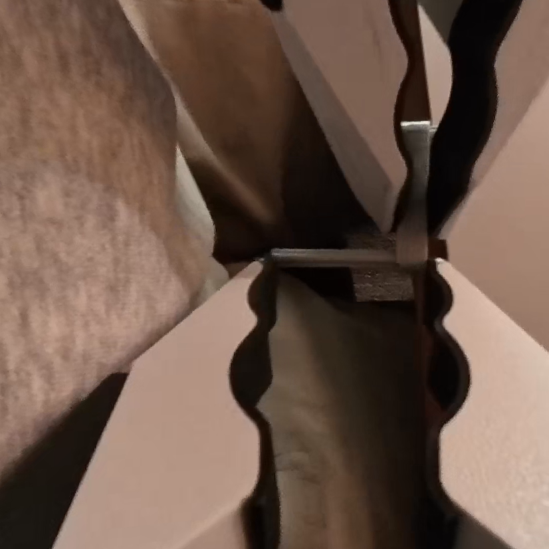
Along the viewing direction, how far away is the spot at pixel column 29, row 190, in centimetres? Close to 10.5 centimetres.
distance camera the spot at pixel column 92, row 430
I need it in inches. I'd estimate 3.3 inches.
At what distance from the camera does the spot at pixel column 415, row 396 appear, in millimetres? I'd say 158 millimetres.
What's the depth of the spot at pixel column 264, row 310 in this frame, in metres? About 0.120 metres from the camera.
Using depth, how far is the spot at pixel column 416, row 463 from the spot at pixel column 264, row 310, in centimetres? Around 7.8 centimetres.
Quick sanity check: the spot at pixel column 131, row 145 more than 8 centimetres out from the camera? yes
